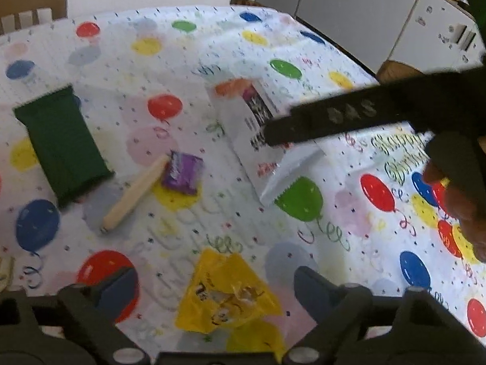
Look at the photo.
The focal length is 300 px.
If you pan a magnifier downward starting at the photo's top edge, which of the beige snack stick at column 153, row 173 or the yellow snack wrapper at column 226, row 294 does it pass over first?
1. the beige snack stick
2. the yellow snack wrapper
1
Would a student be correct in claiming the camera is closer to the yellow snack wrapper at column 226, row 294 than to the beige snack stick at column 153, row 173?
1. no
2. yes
2
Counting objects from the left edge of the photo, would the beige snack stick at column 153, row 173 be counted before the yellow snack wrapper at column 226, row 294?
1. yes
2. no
1
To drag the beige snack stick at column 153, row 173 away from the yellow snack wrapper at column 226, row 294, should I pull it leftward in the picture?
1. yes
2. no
1
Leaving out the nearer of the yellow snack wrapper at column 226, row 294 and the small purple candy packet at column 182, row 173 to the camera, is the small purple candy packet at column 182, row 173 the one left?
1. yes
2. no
1
